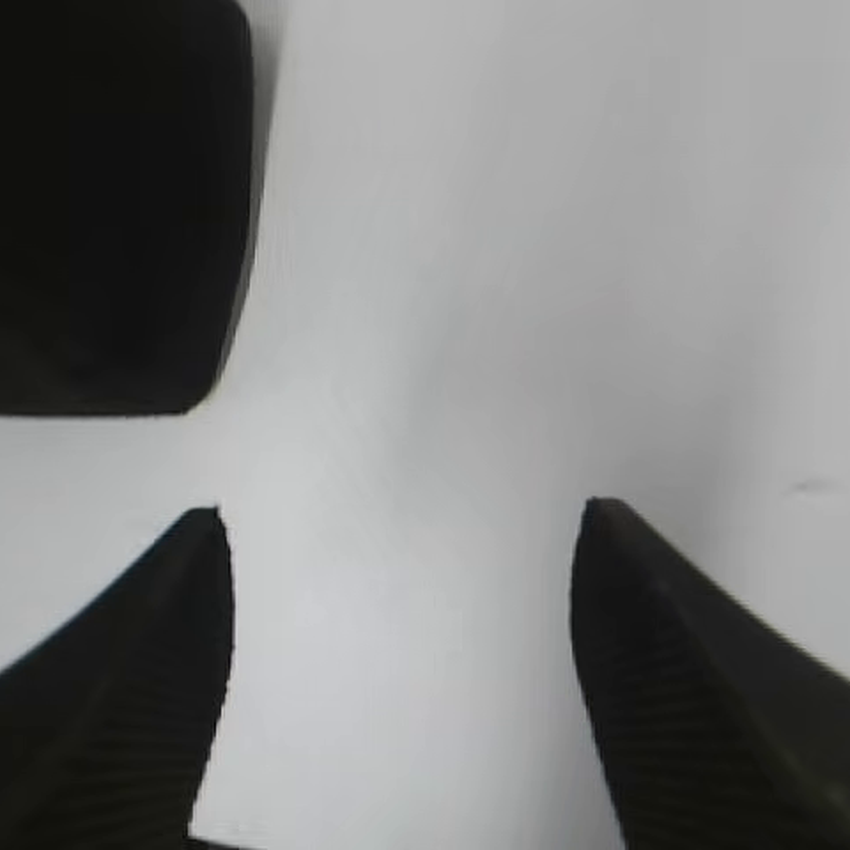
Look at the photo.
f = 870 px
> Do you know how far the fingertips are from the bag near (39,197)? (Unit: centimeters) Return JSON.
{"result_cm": 14.7}
